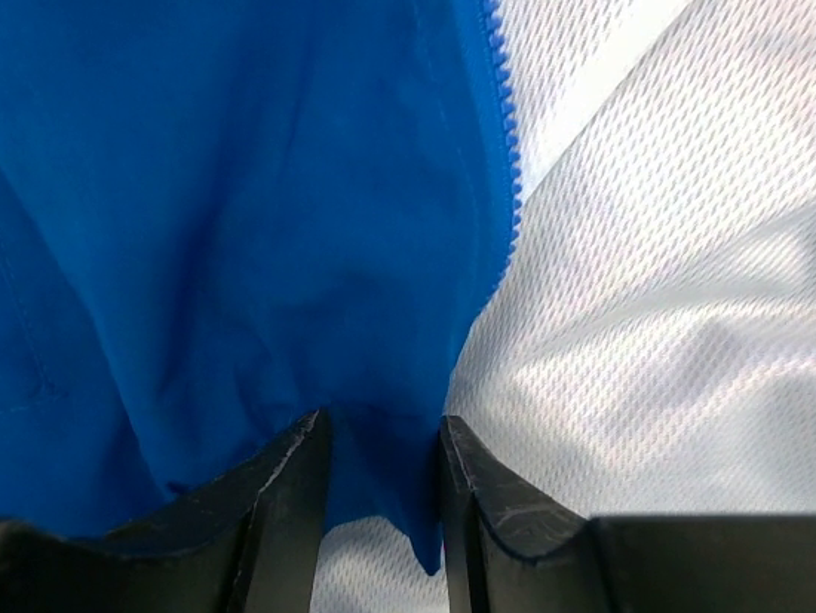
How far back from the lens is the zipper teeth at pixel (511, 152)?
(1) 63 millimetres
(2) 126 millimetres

(2)

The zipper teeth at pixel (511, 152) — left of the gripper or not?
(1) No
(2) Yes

(1)

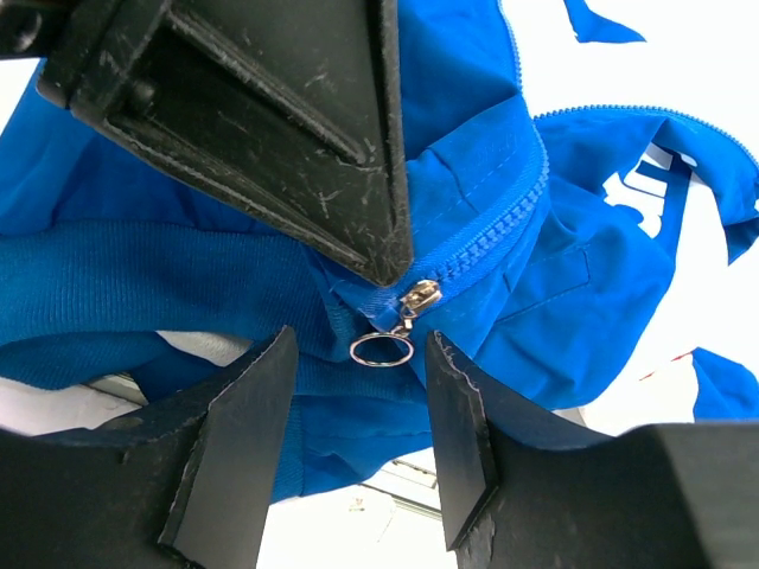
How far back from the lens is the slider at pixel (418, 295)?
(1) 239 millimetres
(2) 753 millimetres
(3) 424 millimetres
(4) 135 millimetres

(4)

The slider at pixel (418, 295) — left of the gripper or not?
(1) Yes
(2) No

(2)

